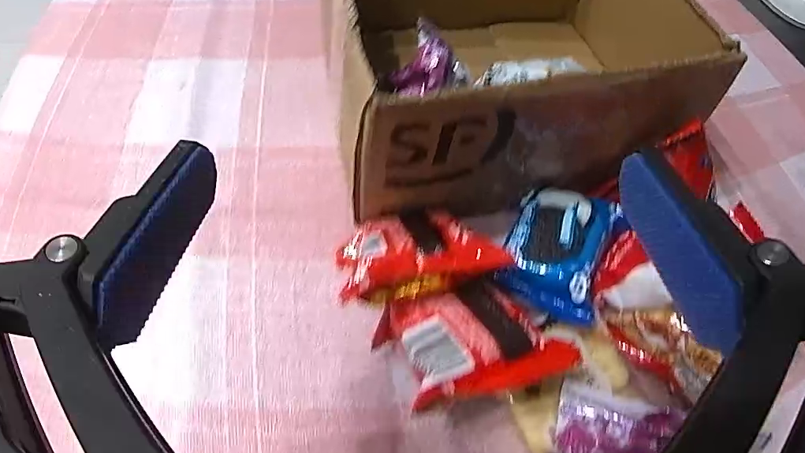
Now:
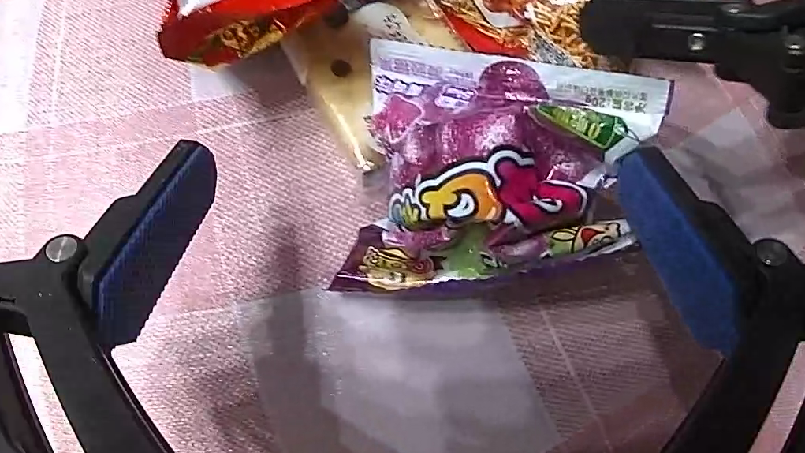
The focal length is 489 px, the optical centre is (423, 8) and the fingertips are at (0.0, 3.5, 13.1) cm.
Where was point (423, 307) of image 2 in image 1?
out of view
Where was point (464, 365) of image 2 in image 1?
out of view
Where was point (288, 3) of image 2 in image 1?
[514, 380]
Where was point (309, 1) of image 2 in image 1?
[530, 377]
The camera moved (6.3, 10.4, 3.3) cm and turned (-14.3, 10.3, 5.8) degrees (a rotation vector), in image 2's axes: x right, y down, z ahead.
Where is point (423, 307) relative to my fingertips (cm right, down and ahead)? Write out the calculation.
In image 1: out of view, so can't triangulate
Estimated depth ≈ 15.6 cm
Right of the camera ≈ 0.0 cm
Down from the camera ≈ 11.1 cm
From the fingertips = (right, down, depth) − fingertips = (0.0, 11.1, 15.6) − (0.0, 3.5, 13.1) = (0.0, 7.6, 2.5) cm
Between the fingers? no
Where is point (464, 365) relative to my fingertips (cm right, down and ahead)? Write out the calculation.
In image 1: out of view, so can't triangulate
Estimated depth ≈ 14.3 cm
Right of the camera ≈ 1.5 cm
Down from the camera ≈ 13.1 cm
From the fingertips = (right, down, depth) − fingertips = (1.5, 13.1, 14.3) − (0.0, 3.5, 13.1) = (1.5, 9.6, 1.2) cm
Between the fingers? no
